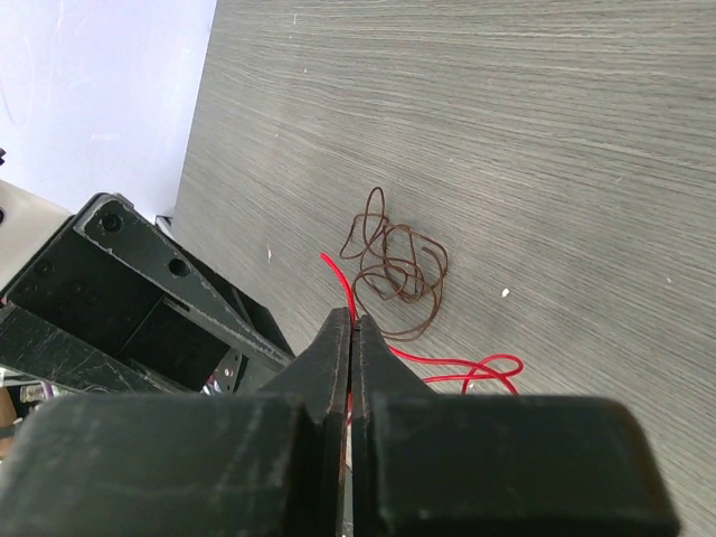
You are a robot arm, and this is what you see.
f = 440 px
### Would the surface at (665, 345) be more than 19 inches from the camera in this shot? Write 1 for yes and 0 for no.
0

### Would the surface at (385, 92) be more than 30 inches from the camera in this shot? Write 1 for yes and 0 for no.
0

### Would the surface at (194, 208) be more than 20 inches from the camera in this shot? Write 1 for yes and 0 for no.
1

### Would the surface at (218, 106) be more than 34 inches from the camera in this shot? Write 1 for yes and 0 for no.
0

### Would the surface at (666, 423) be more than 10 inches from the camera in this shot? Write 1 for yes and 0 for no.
0

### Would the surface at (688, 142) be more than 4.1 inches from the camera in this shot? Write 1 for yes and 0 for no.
1

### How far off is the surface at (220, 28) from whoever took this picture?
Seen from the camera, the surface at (220, 28) lies at a depth of 23.0 inches.

